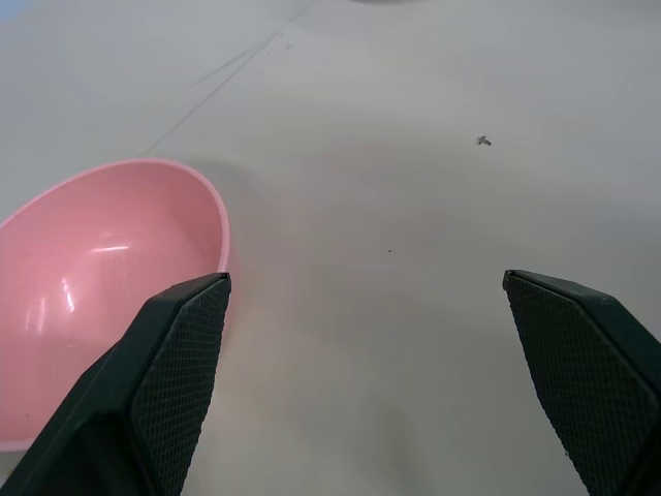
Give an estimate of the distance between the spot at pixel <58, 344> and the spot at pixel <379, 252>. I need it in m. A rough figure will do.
around 0.17 m
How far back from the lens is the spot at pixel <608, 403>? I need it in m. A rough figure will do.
around 0.07 m
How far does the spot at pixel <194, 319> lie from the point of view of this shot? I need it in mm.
around 78 mm
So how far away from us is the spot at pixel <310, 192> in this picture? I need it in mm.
around 235 mm
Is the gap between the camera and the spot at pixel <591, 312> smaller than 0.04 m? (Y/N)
N
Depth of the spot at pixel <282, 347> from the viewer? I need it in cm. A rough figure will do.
around 19 cm
